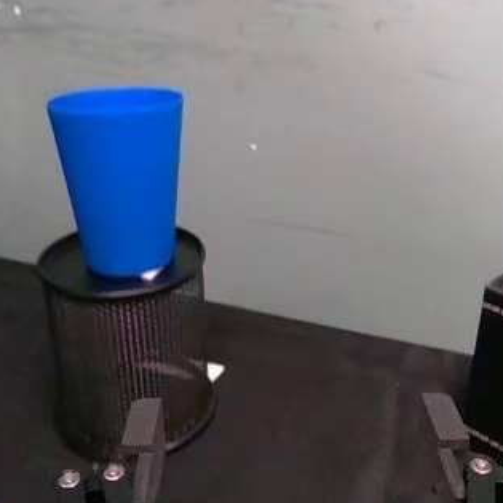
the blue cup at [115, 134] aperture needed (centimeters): 5.0
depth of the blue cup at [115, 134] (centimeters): 27.0
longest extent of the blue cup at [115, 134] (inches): 3.8
